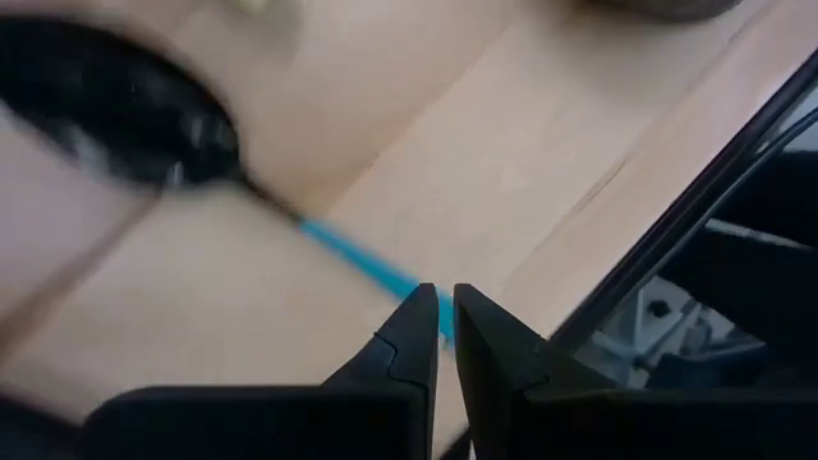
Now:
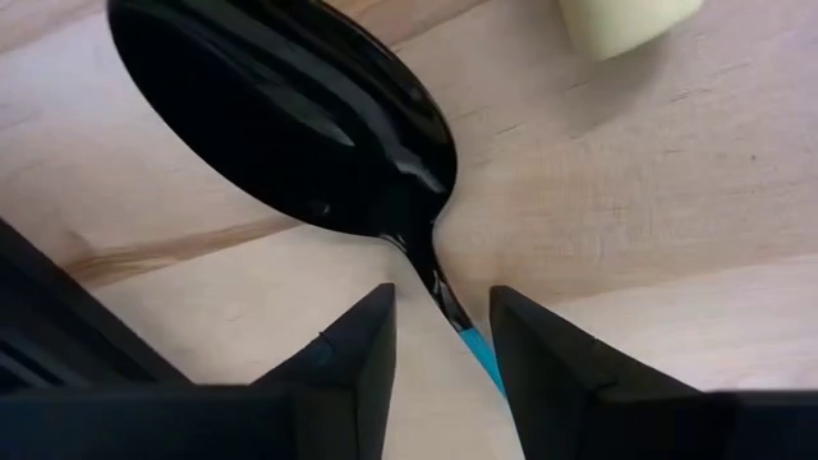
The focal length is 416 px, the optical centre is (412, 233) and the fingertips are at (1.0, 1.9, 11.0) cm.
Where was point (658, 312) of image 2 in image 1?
[407, 165]
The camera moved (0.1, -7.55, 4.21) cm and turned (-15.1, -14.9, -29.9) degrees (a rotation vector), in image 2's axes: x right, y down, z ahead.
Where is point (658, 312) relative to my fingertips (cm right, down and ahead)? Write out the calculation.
In image 1: (407, 165)
Lens distortion: small
With the camera's turn undone = (407, 165) rotated by (15.1, 14.9, 29.9) degrees = (587, 81)
Disparity in y = 81 - 312 = -231 px
Pixels from centre = 81 - 233 = -152 px
Depth = (focal length × move down - pixels from centre × move ahead) / disparity = (416 × (-7.55) - (-152) × 4.21) / (-231) = (-3140.8 - (-639.92)) / (-231) = -2500.88 / (-231) = 10.8 cm
Right of the camera = (x - centre x) × depth / focal length = (658 - 412) × 10.8 / 416 = 6.4 cm
Down from the camera = (y - centre y) × depth / focal length = (312 - 233) × 10.8 / 416 = 2.1 cm
From the fingertips = (right, down, depth) - fingertips = (6.4, 2.1, 10.8) - (1.0, 1.9, 11.0) = (5.4, 0.2, -0.2) cm
Between the fingers? no
